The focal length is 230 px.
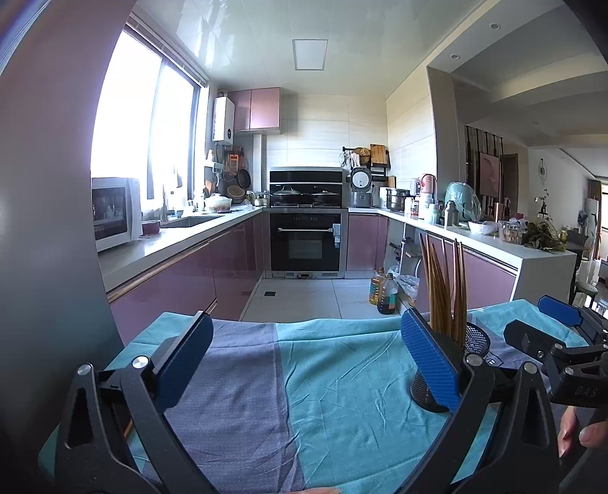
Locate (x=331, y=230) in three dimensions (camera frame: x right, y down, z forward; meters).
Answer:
(0.272, -0.160, 2.440)

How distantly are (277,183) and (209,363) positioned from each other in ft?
8.578

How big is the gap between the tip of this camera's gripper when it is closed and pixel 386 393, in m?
0.229

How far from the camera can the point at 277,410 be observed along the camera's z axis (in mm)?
232

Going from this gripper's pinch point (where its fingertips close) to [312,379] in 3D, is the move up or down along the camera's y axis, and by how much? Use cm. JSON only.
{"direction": "down", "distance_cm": 14.9}

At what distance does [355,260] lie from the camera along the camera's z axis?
2.530 m

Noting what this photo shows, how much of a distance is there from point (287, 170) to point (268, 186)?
30.5 cm

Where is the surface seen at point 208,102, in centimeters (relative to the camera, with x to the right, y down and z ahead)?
(-101.2, -149.2, 194.0)

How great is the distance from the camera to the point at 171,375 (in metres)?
0.067

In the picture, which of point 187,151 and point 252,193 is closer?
point 187,151

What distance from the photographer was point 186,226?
1467mm

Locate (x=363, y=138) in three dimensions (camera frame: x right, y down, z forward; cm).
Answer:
(74.1, -137.5, 271.3)

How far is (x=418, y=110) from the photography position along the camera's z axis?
69.22 inches

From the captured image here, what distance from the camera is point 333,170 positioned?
2708 millimetres

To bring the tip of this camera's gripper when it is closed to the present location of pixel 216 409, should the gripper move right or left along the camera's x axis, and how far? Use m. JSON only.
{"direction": "left", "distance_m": 0.108}

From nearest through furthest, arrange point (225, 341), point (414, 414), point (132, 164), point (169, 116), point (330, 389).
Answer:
point (414, 414), point (330, 389), point (225, 341), point (132, 164), point (169, 116)

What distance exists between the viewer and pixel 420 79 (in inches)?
61.72

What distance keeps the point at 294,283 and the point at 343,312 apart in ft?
2.468

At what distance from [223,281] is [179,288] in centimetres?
52.5

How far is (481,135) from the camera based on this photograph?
263.8cm

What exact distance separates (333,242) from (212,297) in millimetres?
1607

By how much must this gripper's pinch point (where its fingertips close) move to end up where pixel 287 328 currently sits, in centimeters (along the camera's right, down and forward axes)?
(-3.4, 11.5, 27.5)

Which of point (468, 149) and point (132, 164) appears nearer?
point (132, 164)

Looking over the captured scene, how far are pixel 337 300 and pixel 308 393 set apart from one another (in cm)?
187.1

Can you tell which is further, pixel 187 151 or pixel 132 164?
pixel 187 151

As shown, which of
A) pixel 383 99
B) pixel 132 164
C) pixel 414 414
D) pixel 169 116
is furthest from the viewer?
pixel 383 99

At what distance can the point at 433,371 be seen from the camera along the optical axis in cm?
7.5
